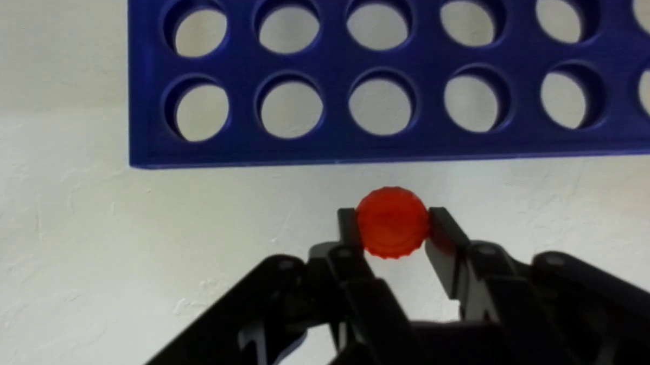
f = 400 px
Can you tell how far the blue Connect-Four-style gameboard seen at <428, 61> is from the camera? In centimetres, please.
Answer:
14.8
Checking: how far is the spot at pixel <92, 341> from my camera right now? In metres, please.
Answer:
0.271
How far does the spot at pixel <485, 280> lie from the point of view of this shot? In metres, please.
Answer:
0.104
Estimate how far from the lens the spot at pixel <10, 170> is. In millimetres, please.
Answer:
267
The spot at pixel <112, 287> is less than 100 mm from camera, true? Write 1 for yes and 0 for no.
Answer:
0
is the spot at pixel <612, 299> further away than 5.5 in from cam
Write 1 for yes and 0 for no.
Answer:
0
